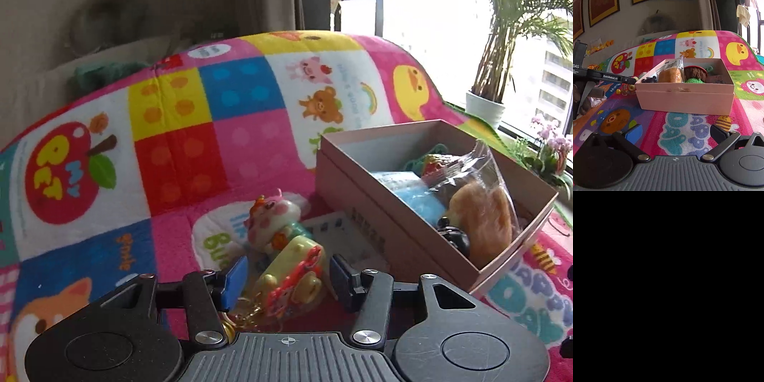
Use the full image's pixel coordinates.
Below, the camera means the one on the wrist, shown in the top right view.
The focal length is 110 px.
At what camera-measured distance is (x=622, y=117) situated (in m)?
0.244

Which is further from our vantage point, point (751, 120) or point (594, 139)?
point (751, 120)

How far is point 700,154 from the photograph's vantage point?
0.458 ft

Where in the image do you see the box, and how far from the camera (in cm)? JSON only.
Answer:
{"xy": [686, 100], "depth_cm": 20.4}

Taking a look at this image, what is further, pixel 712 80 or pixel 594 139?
pixel 712 80

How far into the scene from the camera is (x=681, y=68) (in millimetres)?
226

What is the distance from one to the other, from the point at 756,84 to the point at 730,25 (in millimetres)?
829

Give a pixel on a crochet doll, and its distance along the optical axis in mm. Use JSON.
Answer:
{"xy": [695, 75], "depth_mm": 247}

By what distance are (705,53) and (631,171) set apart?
1.566 ft

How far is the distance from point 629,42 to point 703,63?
43.38 inches

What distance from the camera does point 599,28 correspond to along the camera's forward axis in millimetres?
1273

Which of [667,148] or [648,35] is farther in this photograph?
[648,35]

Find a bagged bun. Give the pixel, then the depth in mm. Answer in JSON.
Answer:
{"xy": [671, 75], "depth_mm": 222}

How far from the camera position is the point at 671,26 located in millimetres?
1107

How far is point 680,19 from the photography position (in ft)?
3.476

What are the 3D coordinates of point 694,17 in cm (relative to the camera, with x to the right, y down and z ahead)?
(27.9, -91.5, 102.3)

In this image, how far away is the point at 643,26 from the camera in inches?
43.58

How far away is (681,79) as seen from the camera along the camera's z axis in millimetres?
226

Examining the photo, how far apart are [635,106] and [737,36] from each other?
0.547 metres

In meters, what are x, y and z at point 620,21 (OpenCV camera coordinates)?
(-0.689, -1.048, 1.184)
